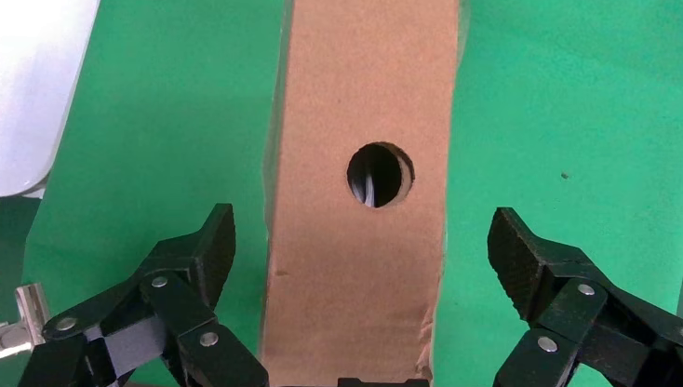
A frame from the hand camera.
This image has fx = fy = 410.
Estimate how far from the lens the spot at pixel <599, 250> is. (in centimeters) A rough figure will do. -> Estimated at 35 cm.
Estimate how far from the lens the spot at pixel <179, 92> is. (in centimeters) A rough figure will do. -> Estimated at 34 cm.
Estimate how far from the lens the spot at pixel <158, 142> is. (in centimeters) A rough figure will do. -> Estimated at 34 cm.
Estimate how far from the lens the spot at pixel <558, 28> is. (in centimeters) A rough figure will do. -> Estimated at 37 cm.
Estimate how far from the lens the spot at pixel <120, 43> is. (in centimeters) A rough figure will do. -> Estimated at 34 cm.
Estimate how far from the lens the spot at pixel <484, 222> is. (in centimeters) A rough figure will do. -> Estimated at 36 cm.
